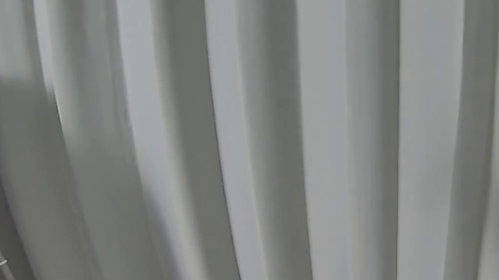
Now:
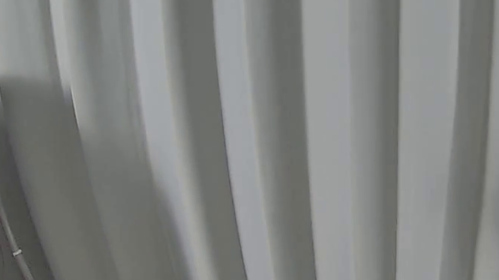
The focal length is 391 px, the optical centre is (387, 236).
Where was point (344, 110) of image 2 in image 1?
[341, 112]
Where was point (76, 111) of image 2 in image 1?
[60, 114]
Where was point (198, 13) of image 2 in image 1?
[187, 10]
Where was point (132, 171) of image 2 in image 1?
[120, 177]
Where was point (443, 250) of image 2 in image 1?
[445, 259]
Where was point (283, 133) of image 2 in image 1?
[277, 137]
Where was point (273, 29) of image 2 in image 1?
[266, 27]
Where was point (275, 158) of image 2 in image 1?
[268, 163]
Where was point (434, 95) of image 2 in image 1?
[437, 96]
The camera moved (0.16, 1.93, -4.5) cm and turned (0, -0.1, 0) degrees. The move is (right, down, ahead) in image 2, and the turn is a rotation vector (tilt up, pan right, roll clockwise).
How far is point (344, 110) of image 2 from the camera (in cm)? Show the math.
Match in image 1: (341, 112)
Lens distortion: small
With the camera's turn undone = (341, 112) rotated by (0, 0.1, 0) degrees = (342, 112)
Parallax in x = 342 - 344 = -2 px, too small to triangulate
Depth ≈ 78.9 cm
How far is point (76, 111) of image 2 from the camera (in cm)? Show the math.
Match in image 1: (60, 114)
Lens distortion: too large to triangulate
Depth ≈ 68.7 cm
